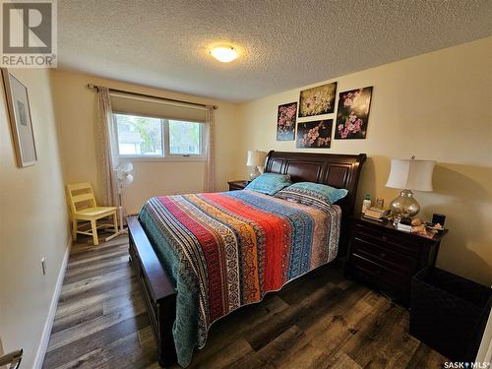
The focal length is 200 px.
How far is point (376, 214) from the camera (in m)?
2.174
